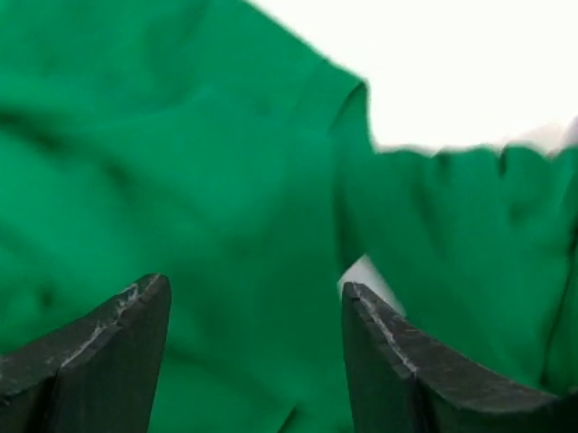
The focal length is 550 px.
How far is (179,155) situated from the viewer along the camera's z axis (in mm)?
206

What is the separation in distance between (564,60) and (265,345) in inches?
8.12

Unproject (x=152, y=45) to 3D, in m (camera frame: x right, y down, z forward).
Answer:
(-0.052, -0.065, 0.208)

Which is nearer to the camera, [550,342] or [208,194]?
[208,194]

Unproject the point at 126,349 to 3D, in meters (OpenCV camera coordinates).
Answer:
(-0.033, 0.027, 0.109)

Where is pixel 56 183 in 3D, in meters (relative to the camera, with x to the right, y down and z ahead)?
(-0.084, -0.012, 0.196)

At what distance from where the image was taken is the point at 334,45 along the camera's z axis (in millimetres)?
256

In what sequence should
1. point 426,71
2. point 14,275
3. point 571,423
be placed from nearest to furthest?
point 571,423, point 14,275, point 426,71

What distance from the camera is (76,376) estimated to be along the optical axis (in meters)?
0.08

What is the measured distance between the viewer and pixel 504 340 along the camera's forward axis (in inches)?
8.55

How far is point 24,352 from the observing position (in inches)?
3.59

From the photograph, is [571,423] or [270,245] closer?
[571,423]

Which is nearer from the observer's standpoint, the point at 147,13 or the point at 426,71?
the point at 147,13

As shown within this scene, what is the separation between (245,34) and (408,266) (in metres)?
0.11

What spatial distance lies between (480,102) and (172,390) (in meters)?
0.19

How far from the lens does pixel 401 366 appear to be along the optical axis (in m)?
0.09

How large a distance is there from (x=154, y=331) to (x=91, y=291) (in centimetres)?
7.4

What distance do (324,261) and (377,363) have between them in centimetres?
11.9

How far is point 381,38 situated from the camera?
0.26 metres

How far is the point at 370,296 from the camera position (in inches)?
5.06

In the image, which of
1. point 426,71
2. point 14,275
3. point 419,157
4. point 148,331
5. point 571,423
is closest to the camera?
point 571,423

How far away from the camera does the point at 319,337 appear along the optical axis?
209 mm

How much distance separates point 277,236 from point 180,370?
6.1cm
